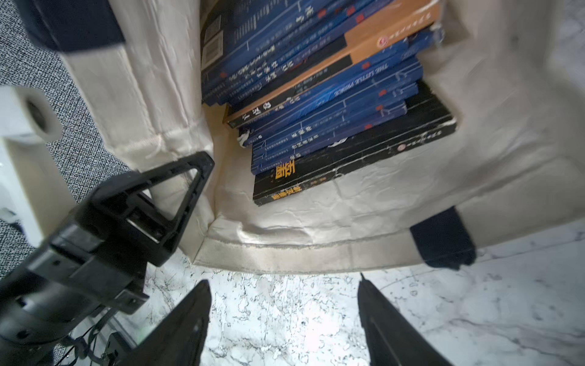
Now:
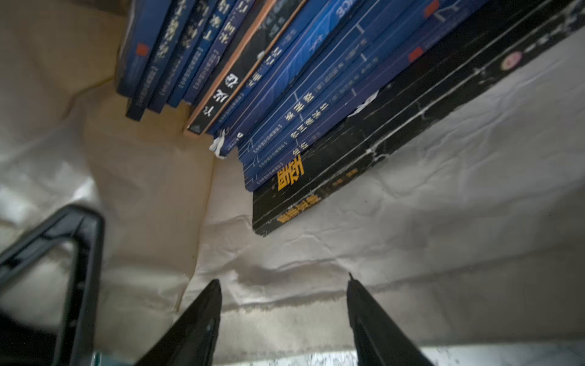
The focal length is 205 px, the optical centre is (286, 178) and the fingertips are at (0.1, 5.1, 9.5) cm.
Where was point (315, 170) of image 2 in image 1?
[302, 172]
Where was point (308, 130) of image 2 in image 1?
[303, 146]
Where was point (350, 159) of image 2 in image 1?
[323, 171]
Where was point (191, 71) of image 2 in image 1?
[241, 89]
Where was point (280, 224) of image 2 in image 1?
[272, 200]
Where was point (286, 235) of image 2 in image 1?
[275, 209]
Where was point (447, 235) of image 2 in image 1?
[362, 222]
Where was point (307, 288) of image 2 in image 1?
[284, 240]
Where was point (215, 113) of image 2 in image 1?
[248, 119]
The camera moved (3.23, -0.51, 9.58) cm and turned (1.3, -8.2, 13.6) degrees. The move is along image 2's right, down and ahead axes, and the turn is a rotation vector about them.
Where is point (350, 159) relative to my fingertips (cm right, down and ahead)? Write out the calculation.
Match in image 1: (323, 171)
Lens distortion: small
Corrected for the turn = (323, 171) rotated by (-1.3, 8.2, -13.6) degrees = (352, 163)
Shift in y = 163 − 159 = 4 px, too small to triangulate
Depth ≈ 12.3 cm
Right of the camera = (x − centre x) × depth ÷ focal length = (350 − 286) × 12.3 ÷ 205 = 3.8 cm
Down from the camera = (y − centre y) × depth ÷ focal length = (159 − 178) × 12.3 ÷ 205 = -1.1 cm
Offset = (right, down, depth) − fingertips = (3.8, -1.1, 12.3) − (0.1, 5.1, 9.5) = (3.7, -6.2, 2.8) cm
Would the fingertips close on that exact spot? no
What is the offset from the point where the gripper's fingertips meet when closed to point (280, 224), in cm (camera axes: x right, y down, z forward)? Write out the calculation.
Match in image 1: (272, 200)
Lens distortion: small
Corrected for the turn = (272, 200) rotated by (-1.3, 8.2, -13.6) degrees = (307, 204)
Shift in x = 307 − 280 = 27 px
Pixels from centre = 307 − 286 = 21 px
Depth = (focal length × move right − pixels from centre × move ahead) ÷ shift = (205 × 3.23 − 21 × 9.58) ÷ 27 = (662.15 − 201.18) ÷ 27 = 460.97 ÷ 27 = 17.1 cm
Right of the camera ≈ -0.4 cm
Down from the camera ≈ 3.5 cm
Offset = (right, down, depth) − fingertips = (-0.4, 3.5, 17.1) − (0.1, 5.1, 9.5) = (-0.5, -1.6, 7.6) cm
Would the fingertips close on that exact spot? no
